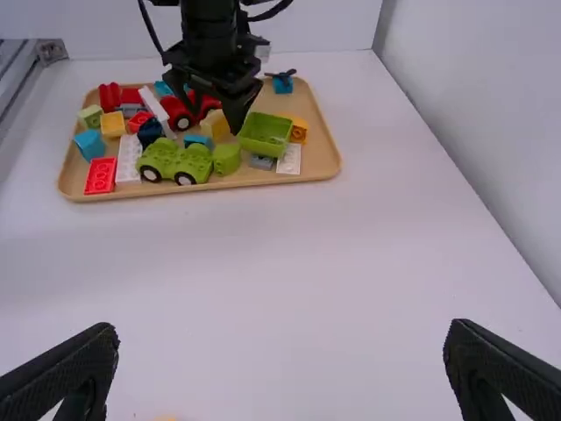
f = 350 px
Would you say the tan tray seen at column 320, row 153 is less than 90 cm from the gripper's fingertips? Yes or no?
yes
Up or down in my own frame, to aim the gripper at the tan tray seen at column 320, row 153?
Go down.
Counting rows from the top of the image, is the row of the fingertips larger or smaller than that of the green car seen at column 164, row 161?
The row number is larger for the fingertips.
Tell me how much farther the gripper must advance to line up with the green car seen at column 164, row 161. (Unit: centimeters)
Estimated 35.9 cm.
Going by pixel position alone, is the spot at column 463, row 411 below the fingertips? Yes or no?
Yes.
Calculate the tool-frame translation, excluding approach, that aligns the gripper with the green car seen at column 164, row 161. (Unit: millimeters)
You'd move 154 mm left and 60 mm down.
